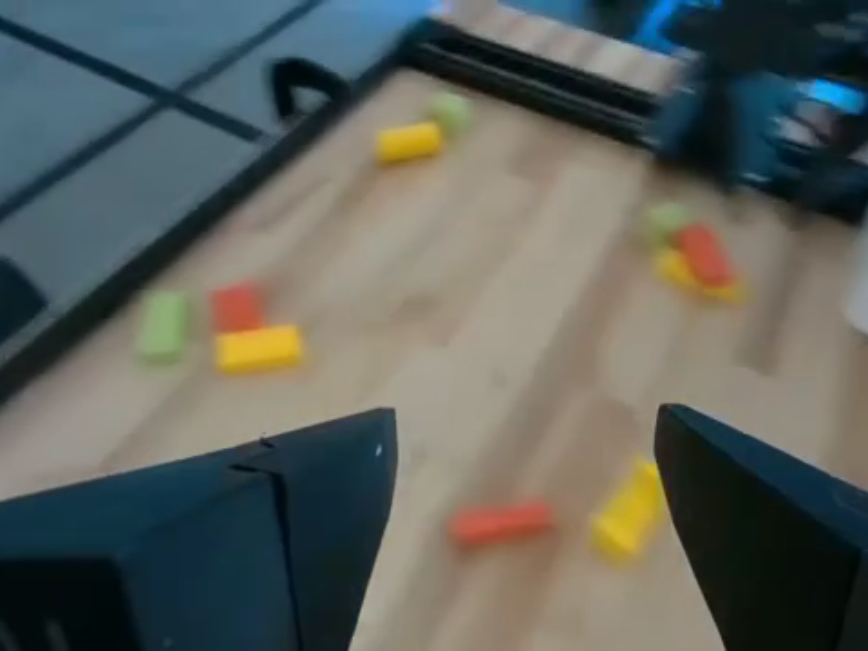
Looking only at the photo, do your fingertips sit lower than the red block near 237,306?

yes

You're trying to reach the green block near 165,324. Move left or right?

left

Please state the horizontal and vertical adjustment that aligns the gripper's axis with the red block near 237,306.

20cm left and 9cm down

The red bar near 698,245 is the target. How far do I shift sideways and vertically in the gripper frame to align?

18cm right and 5cm down

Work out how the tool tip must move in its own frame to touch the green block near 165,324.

25cm left, 10cm down and 33cm forward

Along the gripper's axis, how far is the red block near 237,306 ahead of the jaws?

35cm

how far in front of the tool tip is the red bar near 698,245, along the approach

40cm

